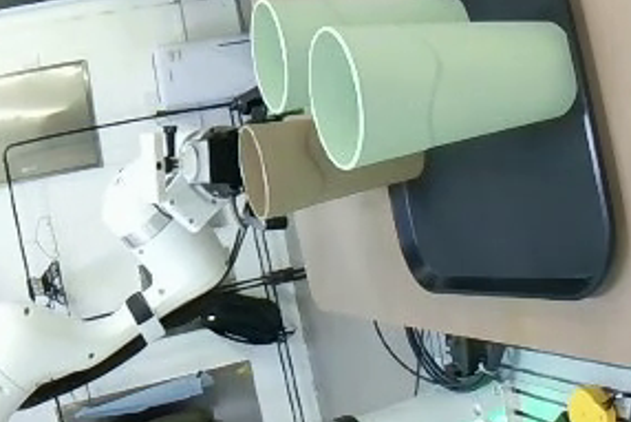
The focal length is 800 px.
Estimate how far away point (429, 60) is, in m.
0.448
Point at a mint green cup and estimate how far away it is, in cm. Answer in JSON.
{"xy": [396, 87], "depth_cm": 43.8}
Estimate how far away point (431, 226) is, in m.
0.758
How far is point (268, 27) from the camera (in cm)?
59.1
